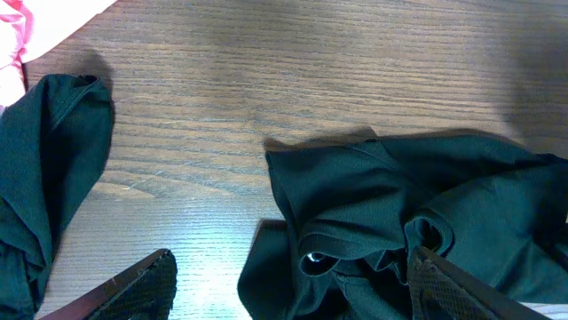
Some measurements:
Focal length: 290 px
Tell me how to nudge the arm so it's aiming right at the pink garment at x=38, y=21. Give it in metres. 0.206m left, then 0.071m up
Is the gripper more to the left than the dark cloth at x=462, y=196 is? Yes
Give the along-axis distance from the fingertip plane to the pink garment. Give it in metres. 0.193m
Tell me how much farther the gripper must advance to line up with the dark cloth at x=462, y=196. Give it in metres. 0.145m
